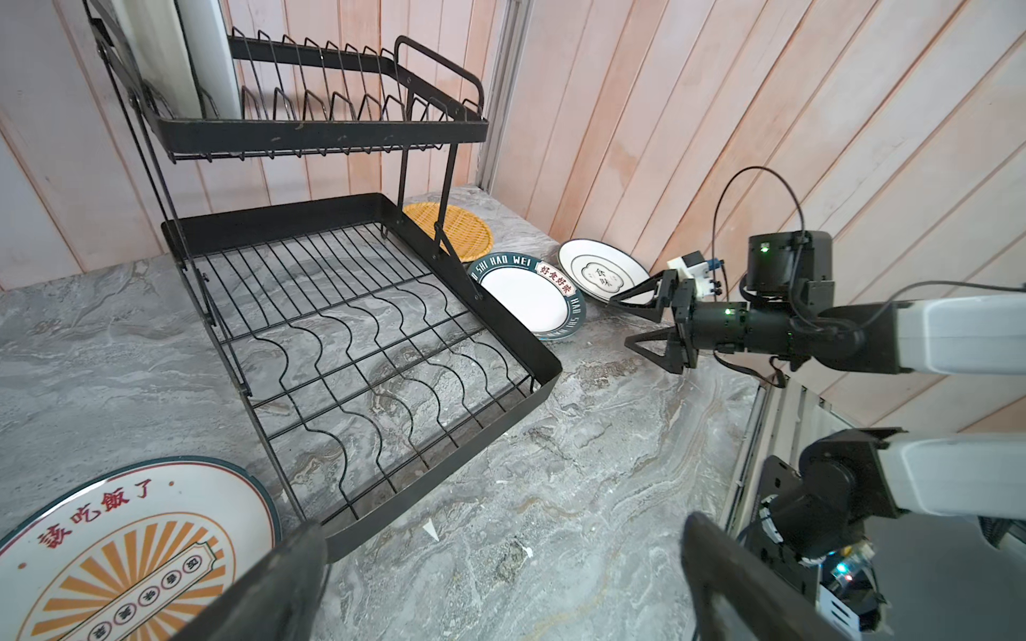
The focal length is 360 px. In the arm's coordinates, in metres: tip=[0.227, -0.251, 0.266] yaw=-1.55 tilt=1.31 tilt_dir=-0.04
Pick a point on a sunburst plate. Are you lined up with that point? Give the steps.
Sunburst plate: pixel (128, 554)
Spot straight below the gripper: below the image
Offset right in the image ≈ -0.224 m
Offset up in the image ≈ 0.061 m
Image right, in the arm's axes = (cos(yaw), sin(yaw)) = (cos(-1.55), sin(-1.55)) = (0.021, -1.000)
Image up, in the arm's axes = (-sin(yaw), cos(yaw)) = (1.000, 0.021)
Move = offset right × image right + offset up × image up = -0.224 × (0.021, -1.000) + 0.061 × (1.000, 0.021) = (0.056, 0.225) m
Goal = tip + move = (0.227, -0.251) + (0.056, 0.225) = (0.283, -0.026) m
Length of the move = √(0.056² + 0.225²) = 0.232 m
Lined up (within 0.02 m)? 0.232 ≥ 0.02, so no
